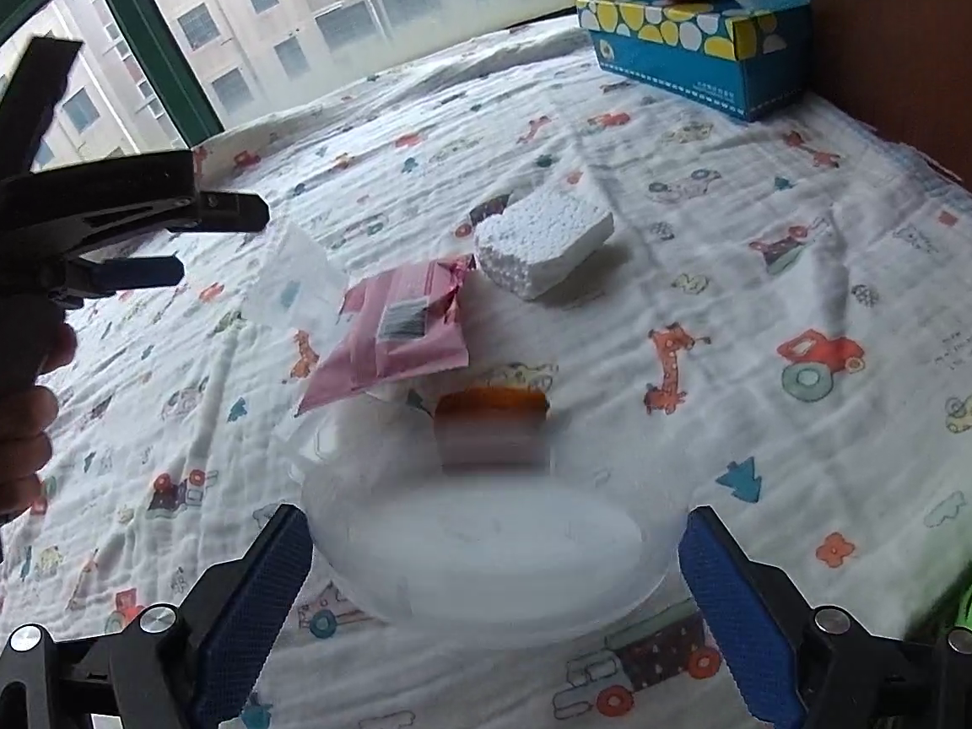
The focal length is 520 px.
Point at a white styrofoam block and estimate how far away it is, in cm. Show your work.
Pixel: (540, 239)
Endpoints: (485, 274), (597, 205)
Apparent size = sqrt((597 - 485)^2 + (274 - 205)^2) = 132 px
Real size ≈ 7.4 cm
Distance from the camera = focal length * real size / apparent size = 520 * 7.4 / 132 = 29.2 cm
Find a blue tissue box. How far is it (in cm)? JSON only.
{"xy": [737, 52], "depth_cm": 28.9}
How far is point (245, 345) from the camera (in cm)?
33.5
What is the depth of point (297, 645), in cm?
18.4
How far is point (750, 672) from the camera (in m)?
0.073
